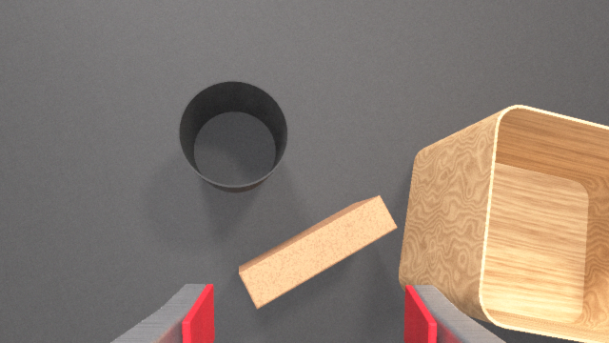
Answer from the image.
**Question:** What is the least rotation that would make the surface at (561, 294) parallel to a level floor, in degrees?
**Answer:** 0

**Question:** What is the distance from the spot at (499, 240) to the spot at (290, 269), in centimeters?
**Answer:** 17.4

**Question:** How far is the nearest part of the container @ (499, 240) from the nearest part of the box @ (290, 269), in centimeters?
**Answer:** 2.7

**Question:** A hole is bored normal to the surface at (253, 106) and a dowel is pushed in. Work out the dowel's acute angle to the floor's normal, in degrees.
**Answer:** 87

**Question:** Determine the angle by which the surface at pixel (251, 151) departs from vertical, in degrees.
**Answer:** 90

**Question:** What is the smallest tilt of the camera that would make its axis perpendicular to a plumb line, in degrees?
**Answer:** 77

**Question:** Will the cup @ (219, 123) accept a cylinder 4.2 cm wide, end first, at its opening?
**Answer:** yes

